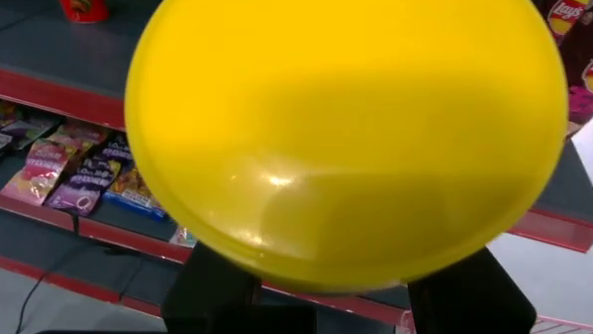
Input: What's the camera depth reading for the point at (541, 227)? Roughly is fine. Reply in plain English.
Output: Around 377 mm.
Input: How far is the point at (100, 200) from me, looking through this camera? Roughly is fine. Reply in plain English.
Output: Maybe 784 mm.
Input: Give me the direct distance from the point at (90, 91) to the point at (26, 314). Roughly is fine. Reply in plain English.
Output: The distance is about 1012 mm.
Input: How far away does the point at (106, 36) sit from the point where this was shot? Roughly is fine. Reply in plain English.
Output: Approximately 537 mm.
